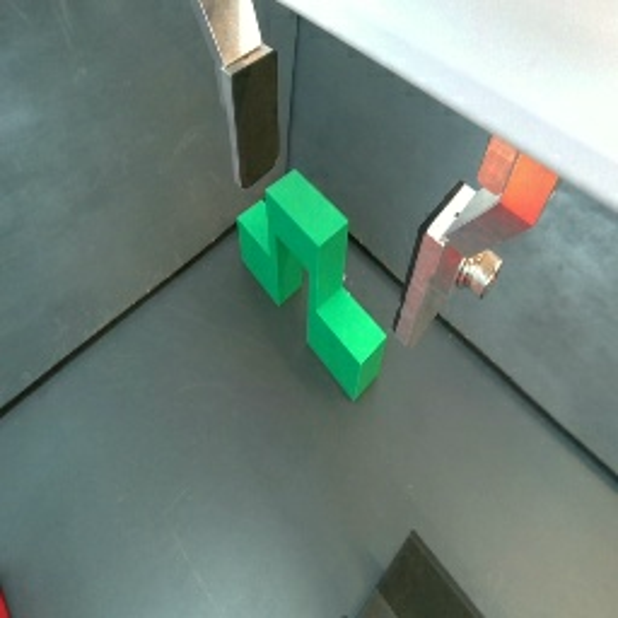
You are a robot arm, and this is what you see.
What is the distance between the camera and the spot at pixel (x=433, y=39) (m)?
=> 0.070 m.
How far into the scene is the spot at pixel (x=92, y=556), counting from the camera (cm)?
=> 26.1 cm.
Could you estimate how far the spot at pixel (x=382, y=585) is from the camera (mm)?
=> 243 mm.
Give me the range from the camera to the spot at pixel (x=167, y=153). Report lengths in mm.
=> 365 mm.
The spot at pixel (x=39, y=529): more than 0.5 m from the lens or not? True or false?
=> False.
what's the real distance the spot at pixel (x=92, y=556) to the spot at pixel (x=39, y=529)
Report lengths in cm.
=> 4.4 cm.
